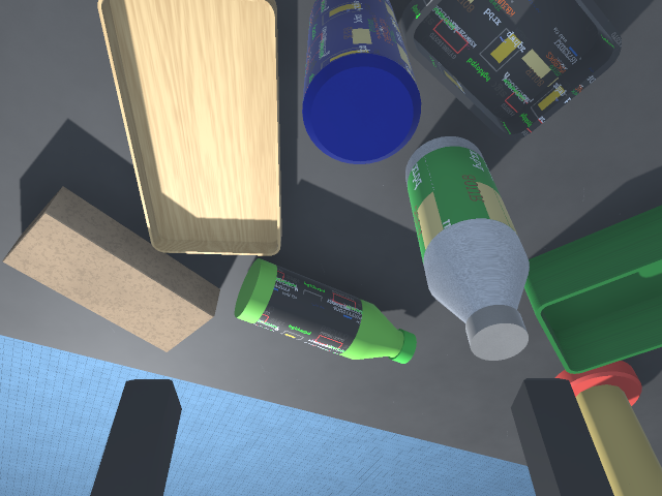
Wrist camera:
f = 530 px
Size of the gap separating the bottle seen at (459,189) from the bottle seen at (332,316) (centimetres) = 10.6
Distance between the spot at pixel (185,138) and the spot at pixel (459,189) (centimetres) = 19.9
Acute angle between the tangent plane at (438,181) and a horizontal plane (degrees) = 90
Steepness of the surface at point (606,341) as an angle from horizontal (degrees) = 90
